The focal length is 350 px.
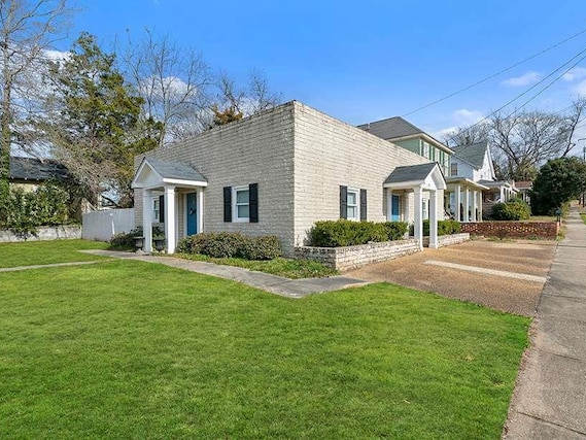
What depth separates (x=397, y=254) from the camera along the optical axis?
12247 mm

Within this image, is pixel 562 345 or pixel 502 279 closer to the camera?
pixel 562 345

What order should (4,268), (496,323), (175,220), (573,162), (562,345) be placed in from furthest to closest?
(573,162)
(175,220)
(4,268)
(496,323)
(562,345)

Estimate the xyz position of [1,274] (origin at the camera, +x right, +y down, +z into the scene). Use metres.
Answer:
(-7.40, 1.39, 9.00)

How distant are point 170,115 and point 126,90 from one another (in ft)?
15.3

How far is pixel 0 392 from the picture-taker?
3005mm

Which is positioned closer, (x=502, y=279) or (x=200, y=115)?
(x=502, y=279)

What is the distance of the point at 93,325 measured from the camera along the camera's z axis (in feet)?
16.0

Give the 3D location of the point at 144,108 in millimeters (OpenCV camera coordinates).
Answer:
(-12778, -9588, 30453)

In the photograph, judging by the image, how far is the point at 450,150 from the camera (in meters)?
29.3

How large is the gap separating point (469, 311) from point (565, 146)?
59.2m

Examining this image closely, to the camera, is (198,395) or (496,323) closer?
(198,395)

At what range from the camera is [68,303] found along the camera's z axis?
20.0 ft

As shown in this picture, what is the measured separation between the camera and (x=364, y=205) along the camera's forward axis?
531 inches

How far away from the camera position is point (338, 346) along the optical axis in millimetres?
4059

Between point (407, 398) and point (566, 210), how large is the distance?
43.4 metres

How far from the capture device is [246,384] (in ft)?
10.3

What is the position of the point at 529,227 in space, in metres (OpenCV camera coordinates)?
(12.24, 0.37, 18.11)

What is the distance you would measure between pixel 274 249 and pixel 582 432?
28.2ft

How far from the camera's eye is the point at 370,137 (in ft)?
45.9

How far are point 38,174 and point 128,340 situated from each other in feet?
84.3

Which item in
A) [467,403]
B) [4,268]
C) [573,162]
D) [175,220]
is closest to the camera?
[467,403]

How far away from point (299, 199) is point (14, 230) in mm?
18852
